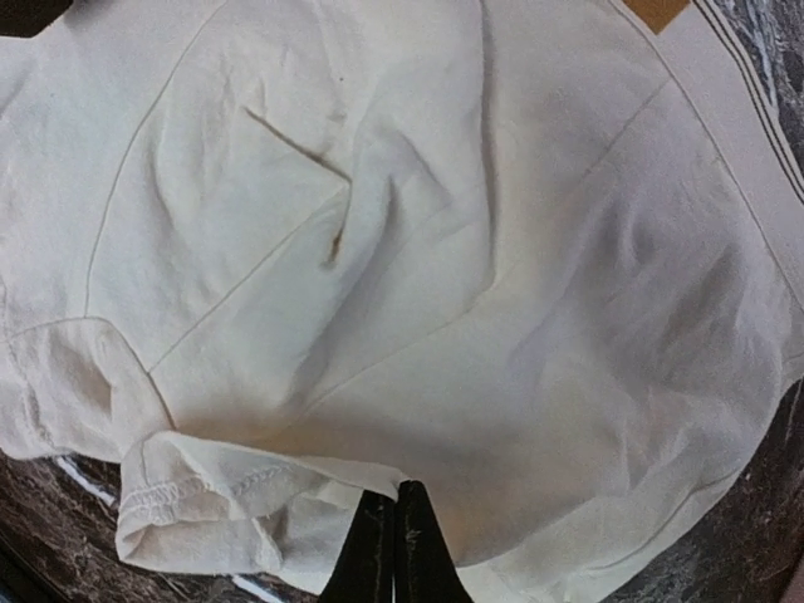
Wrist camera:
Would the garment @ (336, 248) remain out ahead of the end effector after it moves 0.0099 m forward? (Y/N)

Y

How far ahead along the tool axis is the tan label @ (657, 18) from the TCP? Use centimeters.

about 4.8 cm

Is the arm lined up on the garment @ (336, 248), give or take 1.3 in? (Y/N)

N

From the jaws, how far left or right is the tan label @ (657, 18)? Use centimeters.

7.3 cm to the right

